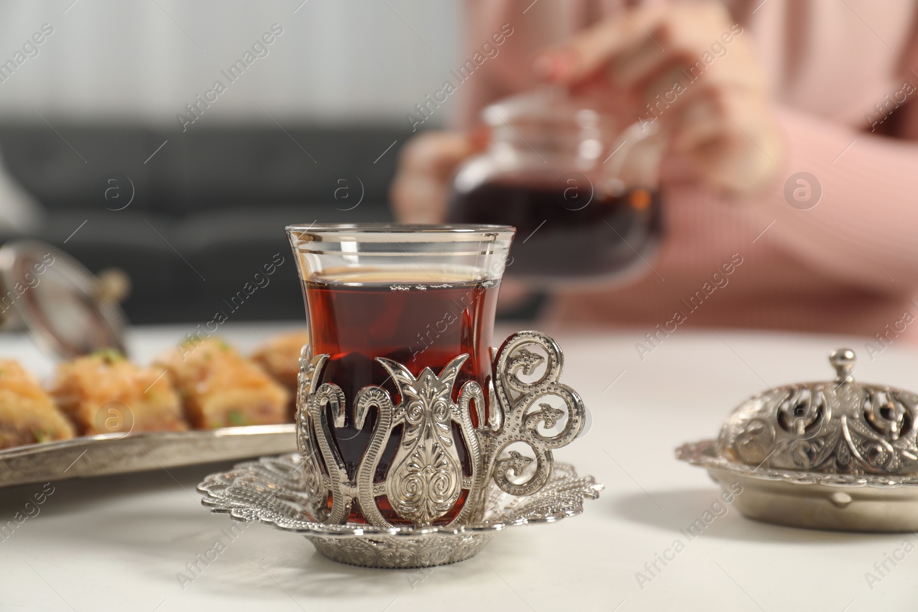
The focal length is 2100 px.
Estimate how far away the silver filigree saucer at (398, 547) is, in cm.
58.6
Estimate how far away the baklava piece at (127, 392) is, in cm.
67.7
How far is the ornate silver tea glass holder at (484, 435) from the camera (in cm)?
59.4
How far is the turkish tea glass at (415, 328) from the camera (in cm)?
59.7
